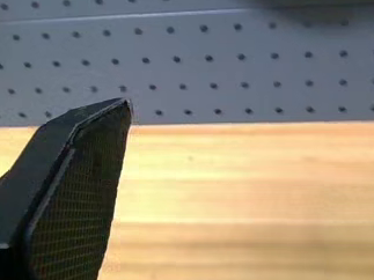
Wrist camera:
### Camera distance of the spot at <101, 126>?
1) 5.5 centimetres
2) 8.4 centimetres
2) 8.4 centimetres

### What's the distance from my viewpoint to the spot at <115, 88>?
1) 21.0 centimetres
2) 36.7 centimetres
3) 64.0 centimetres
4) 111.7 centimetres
2) 36.7 centimetres

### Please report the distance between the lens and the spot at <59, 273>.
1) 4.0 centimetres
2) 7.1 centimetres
2) 7.1 centimetres

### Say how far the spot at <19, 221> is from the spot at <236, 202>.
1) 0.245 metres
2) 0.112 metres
1) 0.245 metres

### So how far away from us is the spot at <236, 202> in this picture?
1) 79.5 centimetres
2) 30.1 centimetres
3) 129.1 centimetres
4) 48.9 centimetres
2) 30.1 centimetres

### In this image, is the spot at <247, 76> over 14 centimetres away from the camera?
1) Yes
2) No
1) Yes

